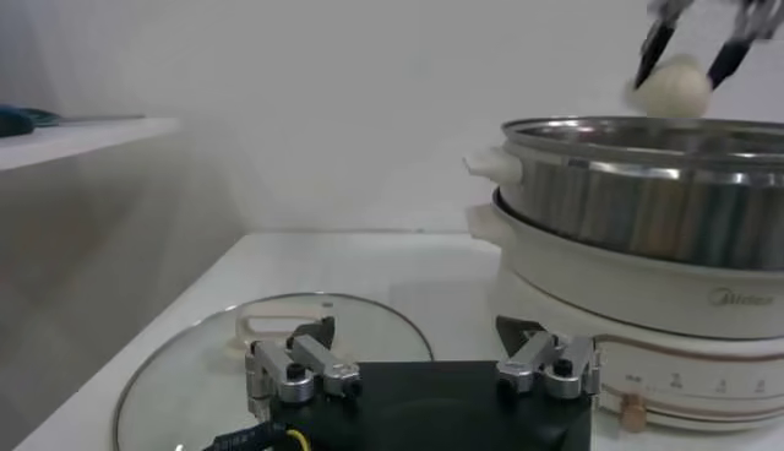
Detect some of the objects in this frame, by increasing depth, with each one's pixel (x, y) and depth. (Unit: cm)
- stainless steel steamer pot: [706, 193], 24.7 cm
- white electric cooker: [676, 343], 28.5 cm
- glass pot lid: [190, 391], 36.8 cm
- dark green object: [14, 121], 39.5 cm

